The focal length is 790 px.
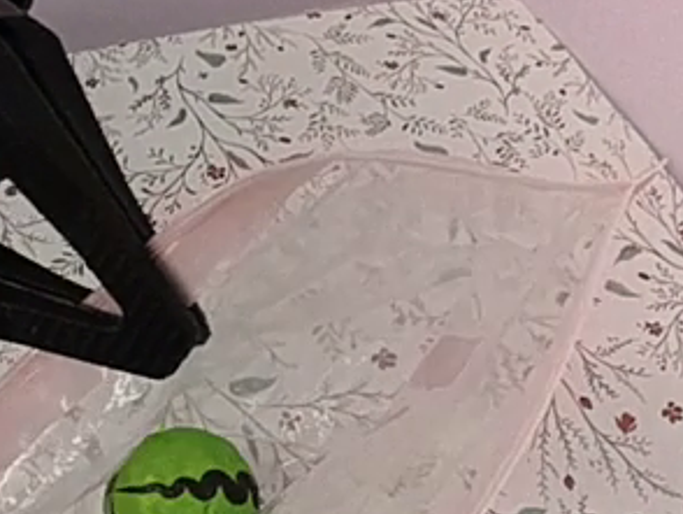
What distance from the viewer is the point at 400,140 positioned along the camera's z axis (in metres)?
0.673

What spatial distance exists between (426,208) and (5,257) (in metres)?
0.479

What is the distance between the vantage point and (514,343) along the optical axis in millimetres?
554

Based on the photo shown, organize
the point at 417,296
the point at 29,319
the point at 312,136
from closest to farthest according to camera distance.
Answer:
the point at 29,319, the point at 417,296, the point at 312,136

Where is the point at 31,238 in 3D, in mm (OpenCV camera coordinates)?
(-233, -12, 564)

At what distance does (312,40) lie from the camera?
2.466 ft

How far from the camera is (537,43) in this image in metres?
0.784

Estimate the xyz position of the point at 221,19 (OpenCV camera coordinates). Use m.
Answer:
(-0.125, -0.253, 0.813)

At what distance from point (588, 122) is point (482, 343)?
11.01 inches

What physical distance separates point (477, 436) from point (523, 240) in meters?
0.176

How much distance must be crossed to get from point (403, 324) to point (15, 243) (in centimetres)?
29.3

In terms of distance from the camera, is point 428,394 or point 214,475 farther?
point 428,394

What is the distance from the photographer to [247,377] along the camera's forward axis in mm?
515

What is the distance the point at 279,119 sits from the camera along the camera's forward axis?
675 mm

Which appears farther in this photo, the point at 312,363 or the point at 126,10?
the point at 126,10

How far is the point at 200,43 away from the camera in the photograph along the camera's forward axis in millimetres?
734

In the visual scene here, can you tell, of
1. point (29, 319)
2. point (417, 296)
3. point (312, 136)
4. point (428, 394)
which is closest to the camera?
point (29, 319)

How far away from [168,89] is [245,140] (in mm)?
98

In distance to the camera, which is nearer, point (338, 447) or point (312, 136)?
point (338, 447)

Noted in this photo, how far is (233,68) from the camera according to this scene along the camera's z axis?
0.713 m

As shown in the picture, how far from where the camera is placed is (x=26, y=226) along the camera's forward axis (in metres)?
0.572

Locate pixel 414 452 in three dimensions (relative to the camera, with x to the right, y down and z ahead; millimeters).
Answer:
(48, 123, 494)
